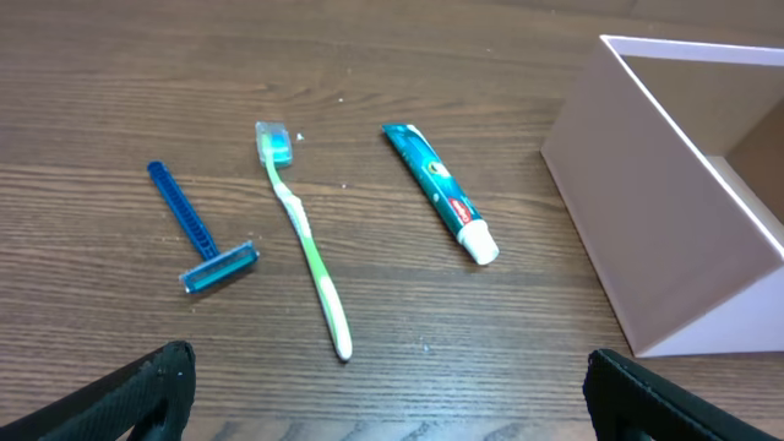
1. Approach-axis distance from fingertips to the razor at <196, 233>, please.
Around 14.6 cm.
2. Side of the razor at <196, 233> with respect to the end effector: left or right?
Left.
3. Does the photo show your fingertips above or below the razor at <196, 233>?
Below.
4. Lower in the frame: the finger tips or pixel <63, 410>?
Pixel <63, 410>.
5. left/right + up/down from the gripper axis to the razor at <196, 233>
12.2 cm to the left / 4.2 cm down.
